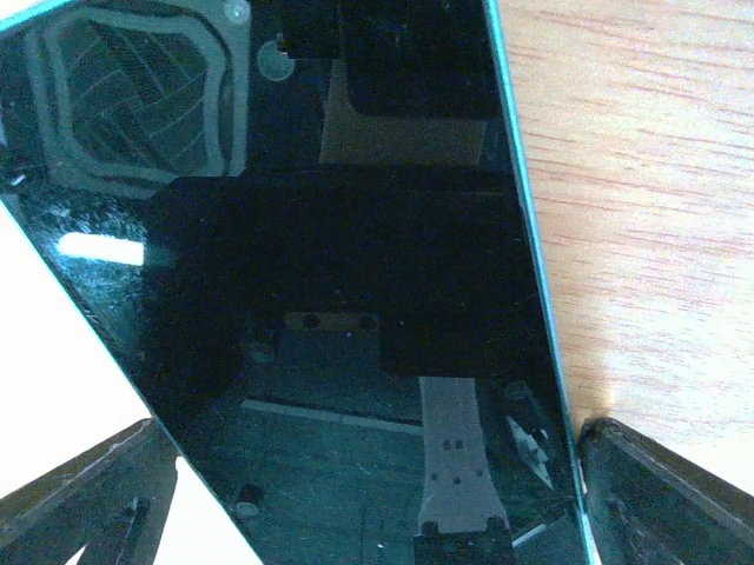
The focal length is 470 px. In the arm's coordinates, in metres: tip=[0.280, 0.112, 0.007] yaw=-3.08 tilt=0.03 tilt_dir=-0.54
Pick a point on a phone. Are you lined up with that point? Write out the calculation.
Phone: at (273, 193)
Spot straight below the gripper: (376, 443)
Gap right in the picture ≈ -0.015 m
Gap up in the picture ≈ 0.054 m
Picture right, in the arm's axes = (cos(yaw), sin(yaw)) = (cos(-3.08), sin(-3.08)) = (-0.998, -0.062)
Picture up, in the arm's axes = (-sin(yaw), cos(yaw)) = (0.062, -0.998)
Move = gap right × picture right + gap up × picture up = -0.015 × (-0.998, -0.062) + 0.054 × (0.062, -0.998) = (0.018, -0.053) m
Target = tip + move = (0.280, 0.112) + (0.018, -0.053) = (0.298, 0.059) m
Length of the move = √(0.018² + (-0.053)²) = 0.056 m
Lined up (within 0.02 m)? 0.056 ≥ 0.02, so no
